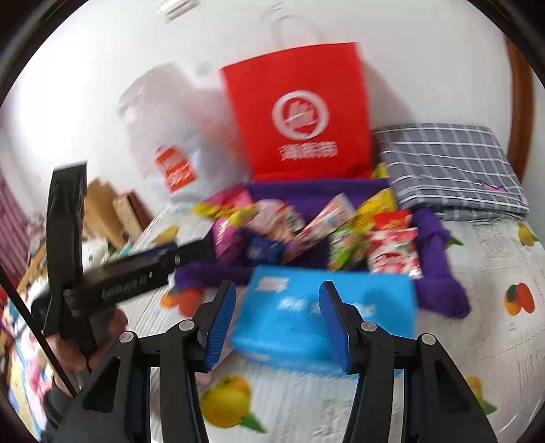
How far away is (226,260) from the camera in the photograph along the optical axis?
285 millimetres

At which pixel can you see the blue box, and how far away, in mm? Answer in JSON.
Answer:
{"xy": [306, 313], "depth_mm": 160}

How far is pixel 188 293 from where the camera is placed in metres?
0.278

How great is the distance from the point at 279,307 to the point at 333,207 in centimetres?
13.9

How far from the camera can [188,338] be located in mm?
65

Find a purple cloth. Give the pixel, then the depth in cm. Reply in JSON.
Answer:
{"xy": [439, 258], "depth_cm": 19.0}

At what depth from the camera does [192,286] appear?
0.924 ft

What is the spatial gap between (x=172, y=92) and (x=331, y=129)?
290mm

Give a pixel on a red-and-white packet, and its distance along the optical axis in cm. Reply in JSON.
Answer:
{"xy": [395, 254], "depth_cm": 21.4}

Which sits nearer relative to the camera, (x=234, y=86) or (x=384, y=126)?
(x=234, y=86)

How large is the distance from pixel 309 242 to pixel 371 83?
356 mm

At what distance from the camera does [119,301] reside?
0.348 ft

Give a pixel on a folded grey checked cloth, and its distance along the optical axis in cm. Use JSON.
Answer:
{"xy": [449, 163], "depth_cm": 28.1}

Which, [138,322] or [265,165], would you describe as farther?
[265,165]

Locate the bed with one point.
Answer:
[483, 272]

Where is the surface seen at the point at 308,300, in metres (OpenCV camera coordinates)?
(0.026, 0.057, 0.169)

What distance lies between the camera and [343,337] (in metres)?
0.069

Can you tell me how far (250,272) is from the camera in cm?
24.1

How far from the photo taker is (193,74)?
14.20 inches

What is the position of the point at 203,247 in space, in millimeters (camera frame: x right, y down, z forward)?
(-71, 15, 196)

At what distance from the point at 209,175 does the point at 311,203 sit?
204 mm

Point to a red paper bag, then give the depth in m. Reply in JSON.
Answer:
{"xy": [300, 112], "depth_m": 0.298}
